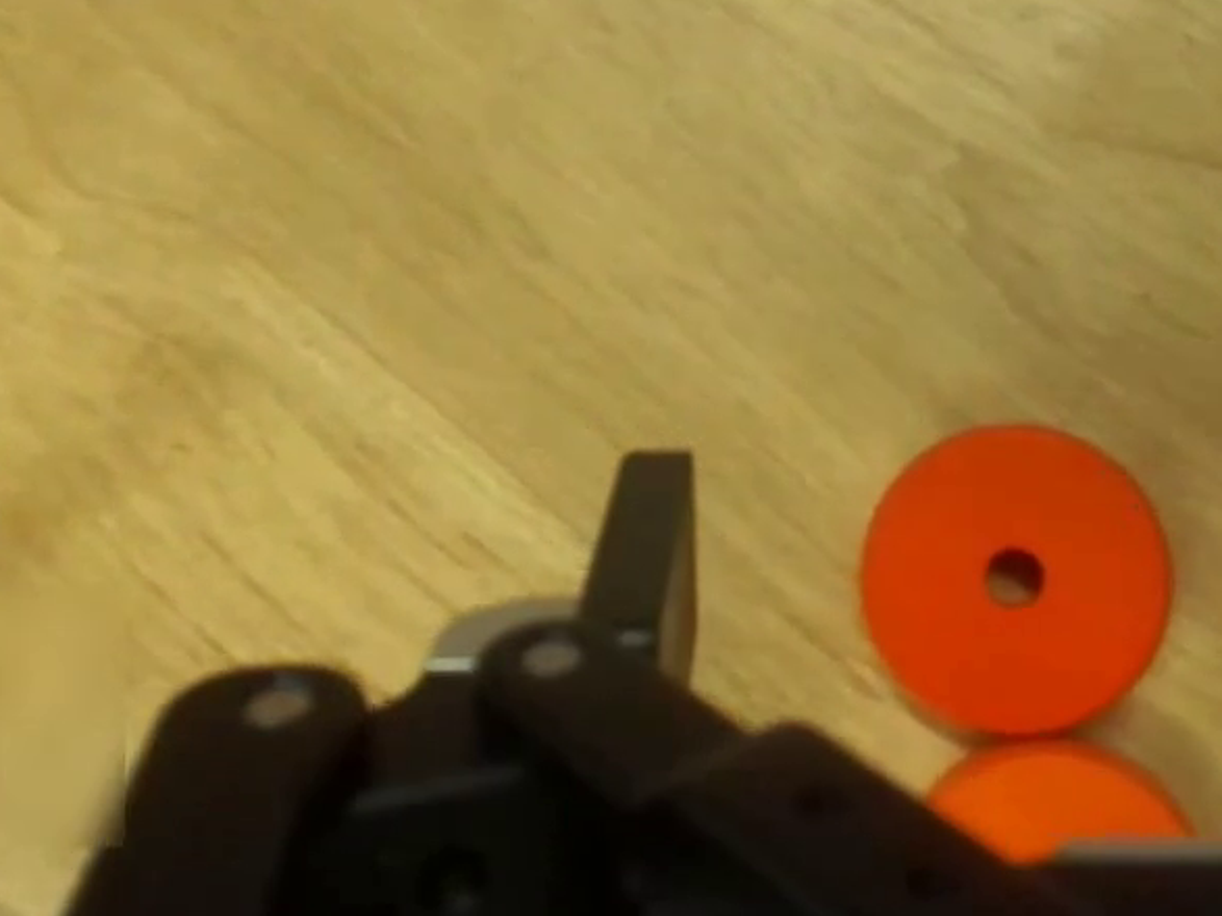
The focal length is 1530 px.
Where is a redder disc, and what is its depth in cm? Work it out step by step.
Pixel: (1014, 552)
Opposite edges: (862, 581), (1170, 581)
Apparent size = 1170 - 862 = 308 px
Actual size: about 3.6 cm
Distance = focal length * actual size / apparent size = 1530 * 3.6 / 308 = 17.9 cm
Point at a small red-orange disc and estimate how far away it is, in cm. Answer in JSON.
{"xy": [1041, 796], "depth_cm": 17.7}
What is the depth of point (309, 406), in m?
0.202
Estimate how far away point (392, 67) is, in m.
0.205
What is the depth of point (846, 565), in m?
0.193
